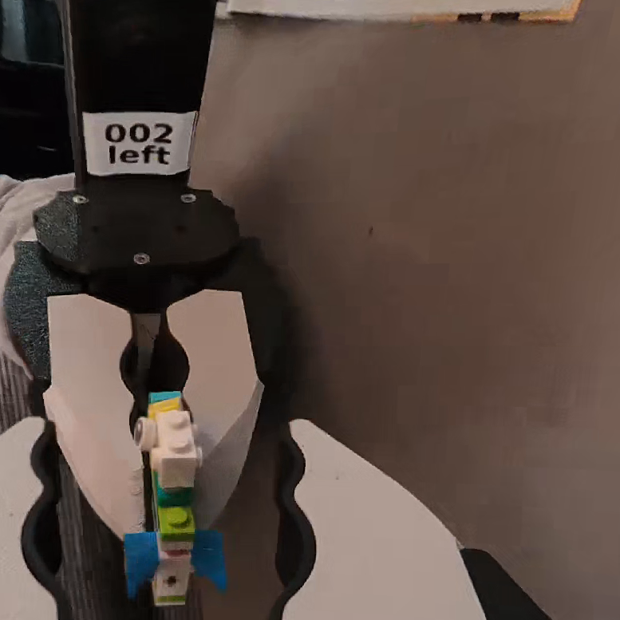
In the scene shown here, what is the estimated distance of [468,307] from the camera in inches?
6.91

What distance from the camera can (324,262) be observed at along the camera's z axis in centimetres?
23.4

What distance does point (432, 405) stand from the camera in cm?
17.8

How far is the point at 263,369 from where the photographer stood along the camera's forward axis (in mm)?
196

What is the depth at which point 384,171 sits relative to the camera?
0.704 ft

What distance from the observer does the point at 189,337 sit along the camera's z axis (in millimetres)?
200

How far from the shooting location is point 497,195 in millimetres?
176

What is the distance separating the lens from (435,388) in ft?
0.59

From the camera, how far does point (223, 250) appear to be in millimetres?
233
